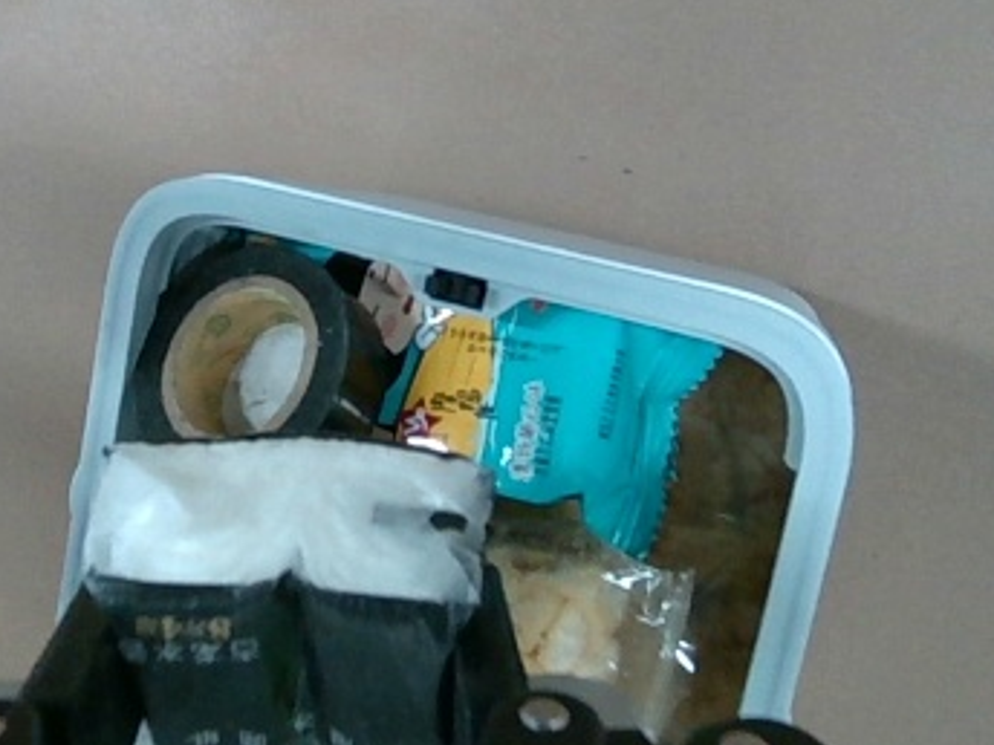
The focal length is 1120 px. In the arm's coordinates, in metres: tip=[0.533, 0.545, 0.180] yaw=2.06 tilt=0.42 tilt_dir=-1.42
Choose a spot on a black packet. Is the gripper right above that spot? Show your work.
Black packet: pixel (296, 674)
Spot straight below the gripper: (288, 622)
Error right in the picture ≈ 0.013 m
Error up in the picture ≈ 0.002 m
Picture right, in the arm's axes = (cos(yaw), sin(yaw)) = (cos(2.06), sin(2.06)) = (-0.470, 0.883)
Picture up, in the arm's axes = (-sin(yaw), cos(yaw)) = (-0.883, -0.470)
Move = error right · picture right + error up · picture up = 0.013 · (-0.470, 0.883) + 0.002 · (-0.883, -0.470) = (-0.008, 0.011) m
Target = tip + move = (0.533, 0.545) + (-0.008, 0.011) = (0.525, 0.556) m
Distance to move = √((-0.008)² + 0.011²) = 0.014 m
Lined up (within 0.02 m)? 0.014 < 0.02, so yes
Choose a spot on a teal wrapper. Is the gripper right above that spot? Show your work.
Teal wrapper: pixel (576, 402)
Spot straight below the gripper: (288, 622)
Error right in the picture ≈ 0.028 m
Error up in the picture ≈ 0.023 m
Picture right, in the arm's axes = (cos(yaw), sin(yaw)) = (cos(2.06), sin(2.06)) = (-0.470, 0.883)
Picture up, in the arm's axes = (-sin(yaw), cos(yaw)) = (-0.883, -0.470)
Move = error right · picture right + error up · picture up = 0.028 · (-0.470, 0.883) + 0.023 · (-0.883, -0.470) = (-0.033, 0.014) m
Target = tip + move = (0.533, 0.545) + (-0.033, 0.014) = (0.500, 0.559) m
Distance to move = √((-0.033)² + 0.014²) = 0.036 m
Lined up (within 0.02 m)? 0.036 ≥ 0.02, so no
